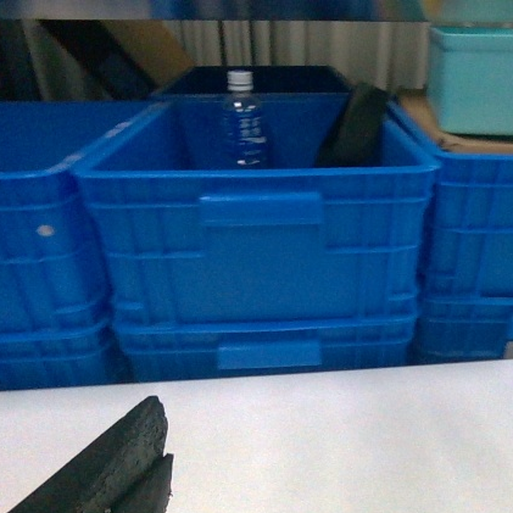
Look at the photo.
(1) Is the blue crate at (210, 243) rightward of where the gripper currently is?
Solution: No.
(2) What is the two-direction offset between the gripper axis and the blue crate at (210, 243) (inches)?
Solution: 4.5 left, 4.3 down
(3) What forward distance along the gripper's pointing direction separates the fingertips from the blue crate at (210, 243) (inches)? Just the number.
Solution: 13.3
